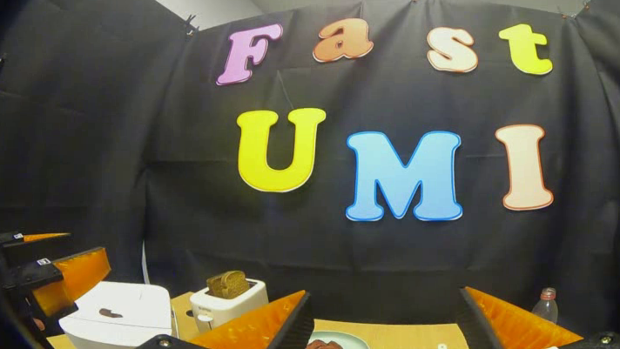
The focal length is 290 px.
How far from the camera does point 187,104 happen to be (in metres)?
1.139

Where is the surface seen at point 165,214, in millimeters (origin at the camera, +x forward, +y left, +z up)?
(1072, 628, -184)

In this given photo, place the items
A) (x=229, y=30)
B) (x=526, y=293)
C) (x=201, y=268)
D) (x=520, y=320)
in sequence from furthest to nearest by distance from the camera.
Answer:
(x=229, y=30) > (x=201, y=268) > (x=526, y=293) > (x=520, y=320)

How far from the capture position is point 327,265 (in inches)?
32.90

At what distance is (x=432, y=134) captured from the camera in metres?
0.782

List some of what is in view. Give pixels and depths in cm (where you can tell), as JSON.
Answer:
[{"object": "rice cooker", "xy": [115, 319]}, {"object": "toaster", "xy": [224, 302], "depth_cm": 53.2}, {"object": "bottle", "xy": [544, 306], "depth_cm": 32.5}]

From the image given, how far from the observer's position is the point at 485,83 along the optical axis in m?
0.745

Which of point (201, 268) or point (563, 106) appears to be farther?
point (201, 268)

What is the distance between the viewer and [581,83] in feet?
1.846

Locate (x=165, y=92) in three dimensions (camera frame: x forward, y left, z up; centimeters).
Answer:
(123.6, 76.2, 45.4)

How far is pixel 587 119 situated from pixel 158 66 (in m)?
1.858

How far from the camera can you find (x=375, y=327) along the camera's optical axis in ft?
2.186

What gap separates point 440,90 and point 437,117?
113 mm

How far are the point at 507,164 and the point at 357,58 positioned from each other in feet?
2.168

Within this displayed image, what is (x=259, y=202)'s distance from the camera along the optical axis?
3.104 ft

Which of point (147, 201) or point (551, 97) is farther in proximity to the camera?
point (147, 201)

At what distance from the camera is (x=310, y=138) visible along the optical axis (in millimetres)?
914

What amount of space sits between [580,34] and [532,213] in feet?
2.971
